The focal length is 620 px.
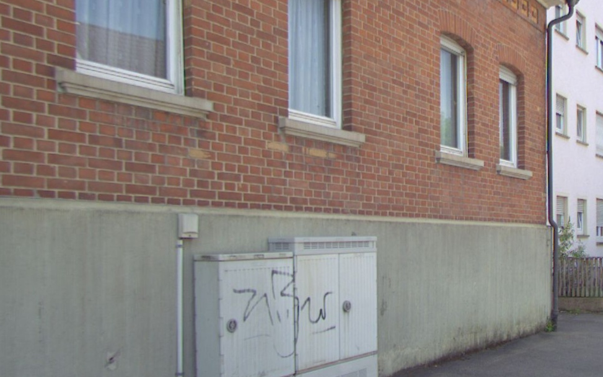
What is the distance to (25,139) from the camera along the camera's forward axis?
13.4 feet

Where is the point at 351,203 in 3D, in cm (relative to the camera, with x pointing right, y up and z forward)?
(52, -14, 629)

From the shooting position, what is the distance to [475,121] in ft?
27.4

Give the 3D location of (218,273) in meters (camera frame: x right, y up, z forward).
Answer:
(-0.60, -0.60, 4.59)

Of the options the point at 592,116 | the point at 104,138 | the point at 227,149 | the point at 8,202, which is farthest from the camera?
the point at 592,116

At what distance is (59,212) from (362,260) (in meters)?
2.67

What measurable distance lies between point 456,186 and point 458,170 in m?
0.24

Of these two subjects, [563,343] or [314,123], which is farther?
[563,343]

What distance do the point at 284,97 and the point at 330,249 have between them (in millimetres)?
1596

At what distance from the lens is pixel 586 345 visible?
8310 millimetres

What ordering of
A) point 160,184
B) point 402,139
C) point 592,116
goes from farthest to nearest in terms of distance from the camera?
1. point 592,116
2. point 402,139
3. point 160,184

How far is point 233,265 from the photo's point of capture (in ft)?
15.2

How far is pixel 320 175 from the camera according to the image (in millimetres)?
6008

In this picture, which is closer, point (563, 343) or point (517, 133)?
point (563, 343)

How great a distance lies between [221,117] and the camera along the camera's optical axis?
5.18 metres

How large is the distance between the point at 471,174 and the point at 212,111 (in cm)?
431

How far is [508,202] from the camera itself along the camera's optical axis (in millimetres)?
8977

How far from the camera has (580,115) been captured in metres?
17.6

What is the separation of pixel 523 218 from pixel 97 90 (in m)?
7.03

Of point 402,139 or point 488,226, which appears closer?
point 402,139

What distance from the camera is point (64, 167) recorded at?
4254 millimetres

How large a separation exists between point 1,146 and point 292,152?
8.13ft

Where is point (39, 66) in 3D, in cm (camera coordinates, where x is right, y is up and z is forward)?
(-162, 72, 419)
